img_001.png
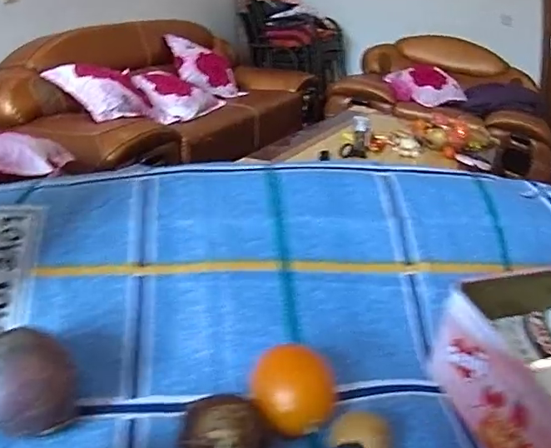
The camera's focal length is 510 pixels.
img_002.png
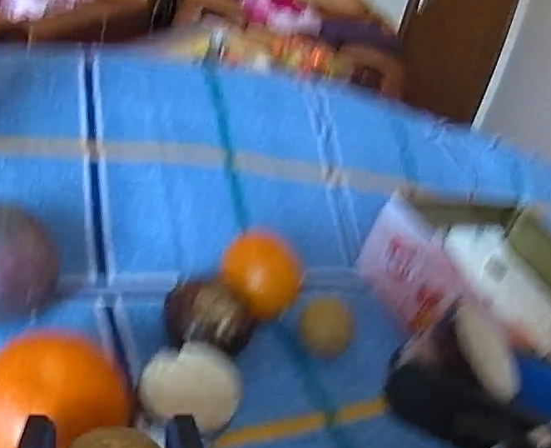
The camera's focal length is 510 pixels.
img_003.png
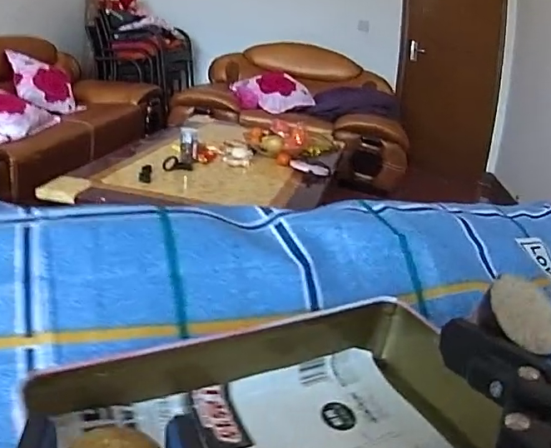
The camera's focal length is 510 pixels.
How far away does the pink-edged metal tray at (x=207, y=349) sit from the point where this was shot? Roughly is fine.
22 centimeters, roughly.
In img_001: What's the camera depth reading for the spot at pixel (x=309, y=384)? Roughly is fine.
Approximately 20 centimeters.
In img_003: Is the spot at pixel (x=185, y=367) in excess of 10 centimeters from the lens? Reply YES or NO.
YES.
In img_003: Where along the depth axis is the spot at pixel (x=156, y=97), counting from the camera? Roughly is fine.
Roughly 334 centimeters.
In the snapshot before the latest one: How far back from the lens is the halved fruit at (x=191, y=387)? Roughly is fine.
Roughly 15 centimeters from the viewpoint.
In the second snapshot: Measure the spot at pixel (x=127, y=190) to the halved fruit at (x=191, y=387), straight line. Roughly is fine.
It comes to 13 centimeters.
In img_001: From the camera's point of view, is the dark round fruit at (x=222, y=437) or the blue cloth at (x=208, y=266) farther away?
Looks like the blue cloth.
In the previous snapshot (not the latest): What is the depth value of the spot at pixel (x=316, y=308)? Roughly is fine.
It's about 23 centimeters away.
